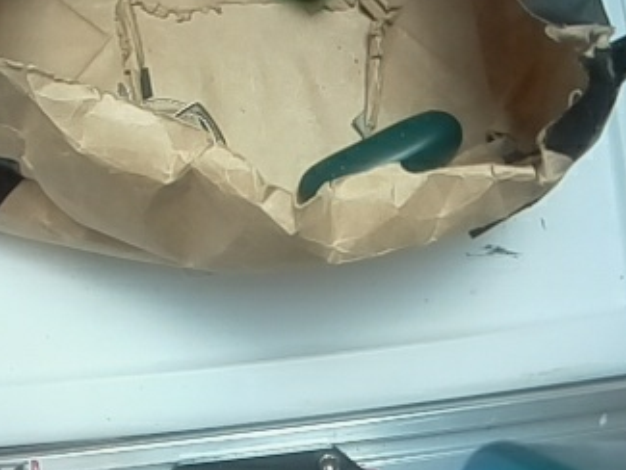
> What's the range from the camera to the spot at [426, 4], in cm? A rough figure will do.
It's 31 centimeters away.
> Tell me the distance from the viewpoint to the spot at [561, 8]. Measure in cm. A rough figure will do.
Approximately 20 centimeters.
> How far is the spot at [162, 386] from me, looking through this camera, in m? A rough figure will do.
That's 0.27 meters.
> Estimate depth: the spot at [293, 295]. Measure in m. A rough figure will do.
Close to 0.28 meters.
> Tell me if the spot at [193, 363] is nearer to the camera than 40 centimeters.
Yes
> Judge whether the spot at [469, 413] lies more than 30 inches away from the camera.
No
